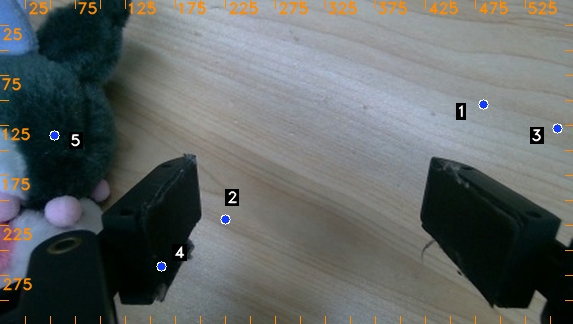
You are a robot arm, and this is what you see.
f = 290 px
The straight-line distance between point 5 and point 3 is 20.9 cm.
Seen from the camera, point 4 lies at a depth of 6.9 cm.
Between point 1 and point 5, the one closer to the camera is point 5.
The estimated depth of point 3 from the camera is 14.1 cm.
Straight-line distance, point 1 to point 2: 13.4 cm.
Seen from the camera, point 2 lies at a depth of 13.2 cm.
